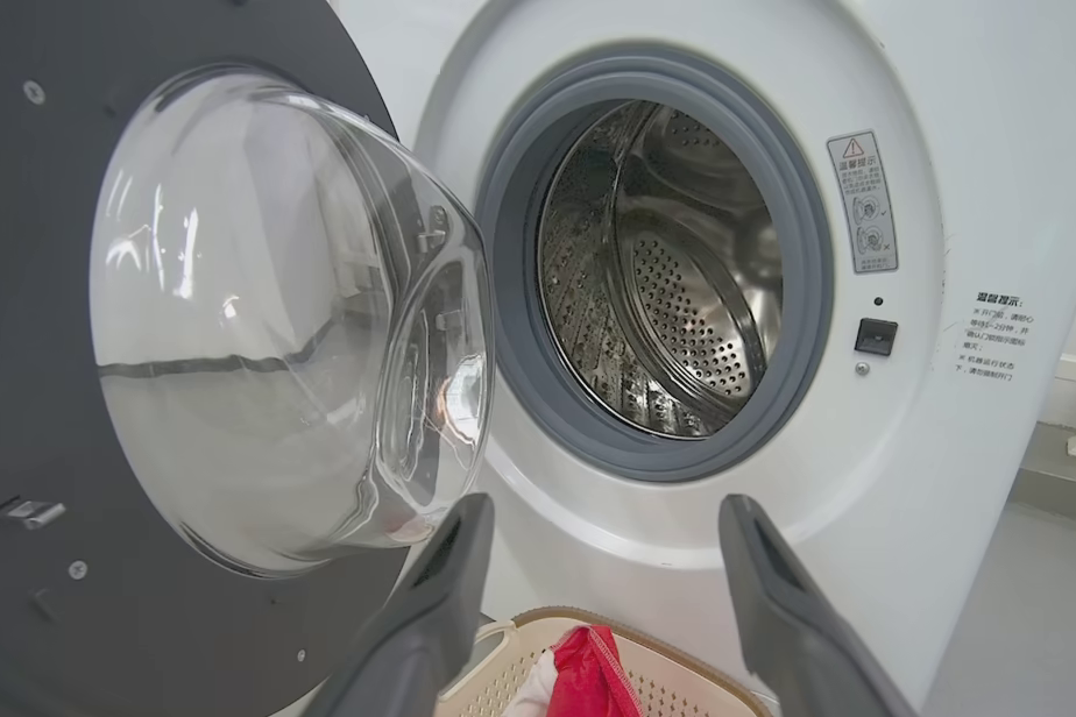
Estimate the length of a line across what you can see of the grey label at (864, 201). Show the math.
Real size: about 8.1 cm
Endpoints: (850, 135), (880, 272)
Size in the image = sqrt((880 - 850)^2 + (272 - 135)^2) = 140 px
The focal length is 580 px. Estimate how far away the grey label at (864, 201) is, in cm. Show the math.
Distance from the camera = focal length * real size / size in the image = 580 * 8.1 / 140 = 33.6 cm
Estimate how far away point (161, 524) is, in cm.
25.2
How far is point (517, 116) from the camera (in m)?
0.46
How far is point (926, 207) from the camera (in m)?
0.32
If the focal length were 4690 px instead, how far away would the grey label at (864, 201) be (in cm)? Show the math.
Distance from the camera = focal length * real size / size in the image = 4690 * 8.1 / 140 = 271.4 cm
